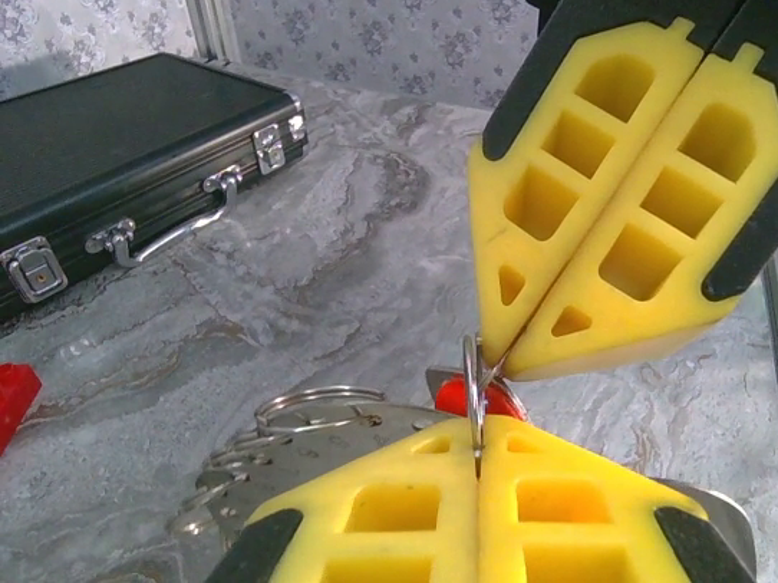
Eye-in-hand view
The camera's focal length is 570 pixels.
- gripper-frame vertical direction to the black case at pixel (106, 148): down
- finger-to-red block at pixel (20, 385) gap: 0.34 metres
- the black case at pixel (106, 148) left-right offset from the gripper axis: left by 0.27 metres
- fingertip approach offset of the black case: 0.33 metres
